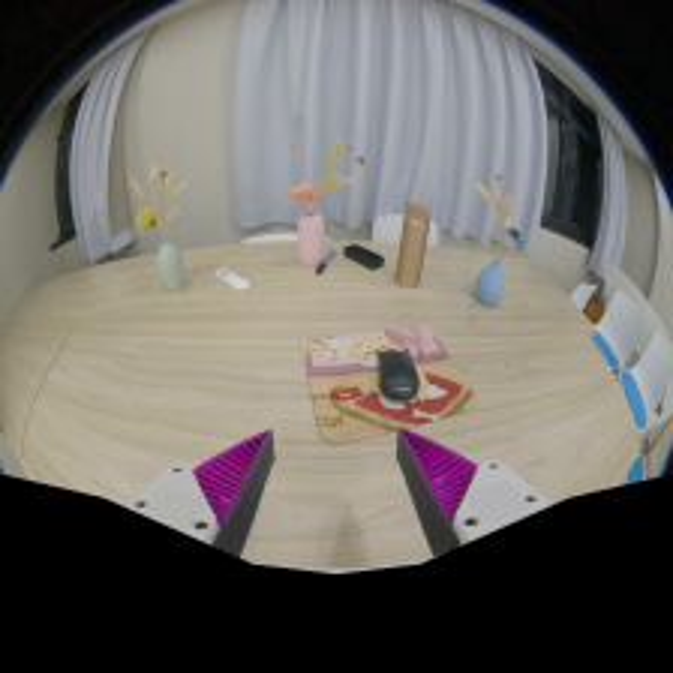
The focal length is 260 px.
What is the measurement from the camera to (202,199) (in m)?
1.06

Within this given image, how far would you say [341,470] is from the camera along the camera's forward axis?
300 millimetres

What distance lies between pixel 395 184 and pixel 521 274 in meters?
0.69

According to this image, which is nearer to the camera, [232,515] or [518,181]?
[232,515]

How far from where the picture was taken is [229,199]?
42.80 inches

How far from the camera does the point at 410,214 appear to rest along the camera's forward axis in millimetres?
532

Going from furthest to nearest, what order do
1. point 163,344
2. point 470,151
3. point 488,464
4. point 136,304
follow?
1. point 470,151
2. point 136,304
3. point 163,344
4. point 488,464

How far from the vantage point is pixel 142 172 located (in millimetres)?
867

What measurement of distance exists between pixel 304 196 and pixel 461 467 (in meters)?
0.60

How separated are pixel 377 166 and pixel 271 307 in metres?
0.90

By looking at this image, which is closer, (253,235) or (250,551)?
(250,551)

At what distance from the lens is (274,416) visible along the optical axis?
14.03 inches

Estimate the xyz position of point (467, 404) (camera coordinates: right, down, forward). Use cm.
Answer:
(20.9, 11.0, 37.6)

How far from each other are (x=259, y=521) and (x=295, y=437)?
128 millimetres

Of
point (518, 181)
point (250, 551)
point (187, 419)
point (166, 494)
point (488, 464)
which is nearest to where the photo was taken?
point (166, 494)

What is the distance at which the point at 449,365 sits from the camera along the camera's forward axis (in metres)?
0.44

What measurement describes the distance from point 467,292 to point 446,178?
0.80 meters

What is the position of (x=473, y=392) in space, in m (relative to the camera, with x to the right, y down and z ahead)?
(0.230, 0.095, 0.395)

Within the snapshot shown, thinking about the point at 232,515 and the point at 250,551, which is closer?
the point at 232,515

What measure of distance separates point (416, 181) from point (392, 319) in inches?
35.60

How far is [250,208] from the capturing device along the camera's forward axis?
3.547 ft

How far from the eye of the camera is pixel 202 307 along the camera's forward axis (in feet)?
1.80

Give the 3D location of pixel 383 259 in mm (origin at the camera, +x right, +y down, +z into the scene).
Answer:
(127, -209, 698)
